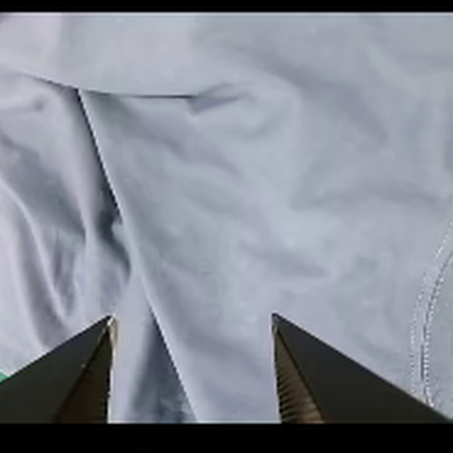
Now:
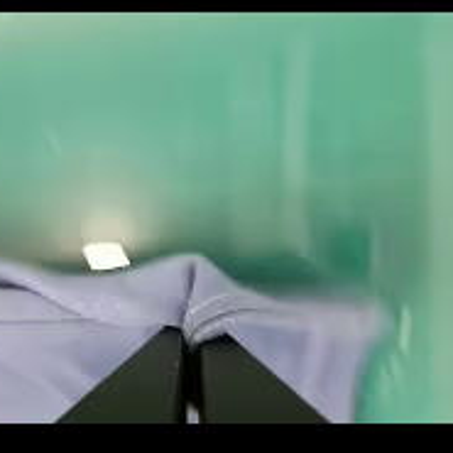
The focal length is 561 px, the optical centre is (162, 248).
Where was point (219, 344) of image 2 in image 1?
on the gripper
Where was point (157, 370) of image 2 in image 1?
on the gripper
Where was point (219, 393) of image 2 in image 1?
on the gripper
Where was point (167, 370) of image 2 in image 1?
on the gripper
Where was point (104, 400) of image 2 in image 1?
on the gripper
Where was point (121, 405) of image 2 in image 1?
on the gripper
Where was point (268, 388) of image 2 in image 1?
on the gripper
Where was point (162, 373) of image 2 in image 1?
on the gripper
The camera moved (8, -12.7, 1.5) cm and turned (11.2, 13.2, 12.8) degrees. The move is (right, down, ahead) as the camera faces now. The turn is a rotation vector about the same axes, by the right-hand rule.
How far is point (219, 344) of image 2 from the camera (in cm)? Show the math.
Match in image 1: it moves with the camera, so can't triangulate
Depth ≈ 14.5 cm
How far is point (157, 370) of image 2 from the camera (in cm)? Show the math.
Match in image 1: it moves with the camera, so can't triangulate
Depth ≈ 12.7 cm
